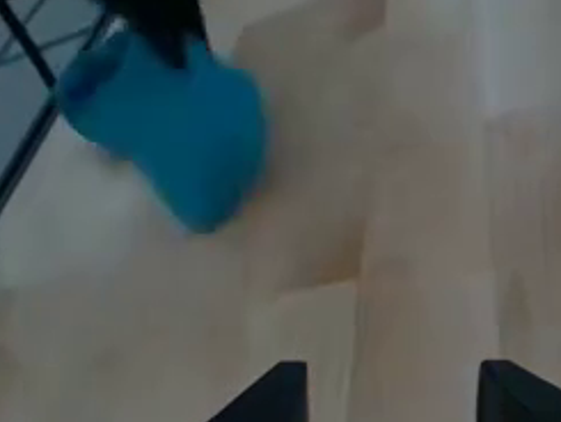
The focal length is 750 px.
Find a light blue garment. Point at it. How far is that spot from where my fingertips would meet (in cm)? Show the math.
Where the fingertips would meet: pixel (391, 390), depth ≈ 10.9 cm
Light blue garment: pixel (175, 120), depth ≈ 28.8 cm
Forward = object depth - fingertip depth = 28.8 - 10.9 = 17.9 cm
Right of the fingertips ≈ -6.6 cm
Down from the fingertips ≈ -7.4 cm
Total distance = √(forward² + right² + down²) = √(17.9² + (-6.6)² + (-7.4)²) = 20.5 cm
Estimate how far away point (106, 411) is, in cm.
24.7
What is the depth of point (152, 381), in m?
0.249
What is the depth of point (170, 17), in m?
0.292
